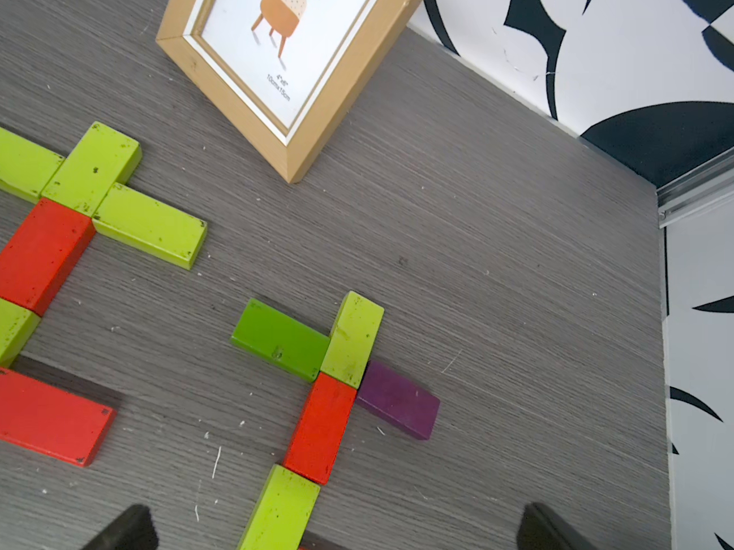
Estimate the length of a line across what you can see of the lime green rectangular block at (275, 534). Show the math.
Real size: about 3.0 cm
Edges: (248, 523), (298, 545)
Size in the image = sqrt((298 - 248)^2 + (545 - 523)^2) = 55 px
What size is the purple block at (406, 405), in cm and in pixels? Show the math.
Real size: about 5.9 cm
Edges: (362, 379), (434, 421)
Size in the image = sqrt((434 - 362)^2 + (421 - 379)^2) = 83 px
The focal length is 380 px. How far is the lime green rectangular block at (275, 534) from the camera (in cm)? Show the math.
Depth = focal length * real size / size in the image = 380 * 3.0 / 55 = 20.7 cm
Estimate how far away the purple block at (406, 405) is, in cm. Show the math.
Depth = focal length * real size / size in the image = 380 * 5.9 / 83 = 27.0 cm
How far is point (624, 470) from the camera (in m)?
0.32
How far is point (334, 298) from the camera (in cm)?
27.9
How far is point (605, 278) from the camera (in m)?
0.39
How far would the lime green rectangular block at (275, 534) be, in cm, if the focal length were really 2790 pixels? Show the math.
Depth = focal length * real size / size in the image = 2790 * 3.0 / 55 = 152.2 cm
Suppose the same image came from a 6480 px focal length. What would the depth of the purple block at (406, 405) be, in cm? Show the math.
Depth = focal length * real size / size in the image = 6480 * 5.9 / 83 = 460.6 cm
